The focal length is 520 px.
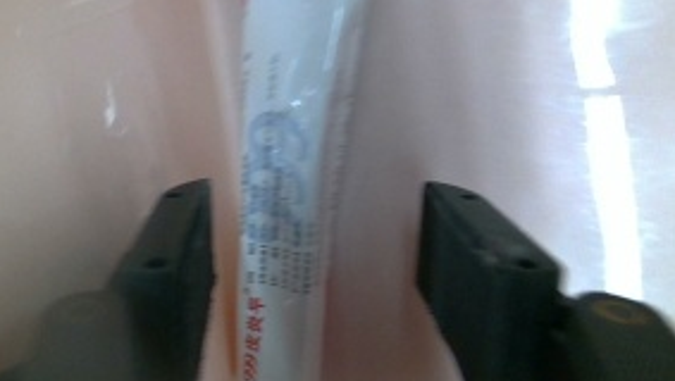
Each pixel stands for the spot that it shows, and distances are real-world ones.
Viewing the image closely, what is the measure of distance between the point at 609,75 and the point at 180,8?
10.0 cm

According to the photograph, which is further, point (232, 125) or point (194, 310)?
point (232, 125)

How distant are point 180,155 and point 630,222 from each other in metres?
0.109

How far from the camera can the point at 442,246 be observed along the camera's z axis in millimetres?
91

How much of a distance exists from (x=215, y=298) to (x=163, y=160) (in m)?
0.039

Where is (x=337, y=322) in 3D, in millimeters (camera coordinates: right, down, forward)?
(0, 35, 140)

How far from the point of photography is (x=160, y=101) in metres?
0.129

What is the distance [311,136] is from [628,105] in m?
0.070

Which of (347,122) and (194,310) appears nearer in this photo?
(194,310)

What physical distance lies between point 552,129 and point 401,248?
45mm

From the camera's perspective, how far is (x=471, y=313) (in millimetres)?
80

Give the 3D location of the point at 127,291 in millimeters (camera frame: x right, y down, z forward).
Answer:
(-29, 14, 69)

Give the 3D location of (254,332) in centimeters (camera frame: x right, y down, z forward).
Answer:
(-2.1, 3.6, 12.9)

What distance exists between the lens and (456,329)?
0.086 meters

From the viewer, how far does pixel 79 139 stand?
0.431 ft

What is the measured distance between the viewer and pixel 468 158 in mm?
129

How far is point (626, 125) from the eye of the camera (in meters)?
0.123

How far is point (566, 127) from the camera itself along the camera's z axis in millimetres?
125

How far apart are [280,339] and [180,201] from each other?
2.01 inches

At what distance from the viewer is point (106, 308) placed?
0.215 feet

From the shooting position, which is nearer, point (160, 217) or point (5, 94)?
point (160, 217)
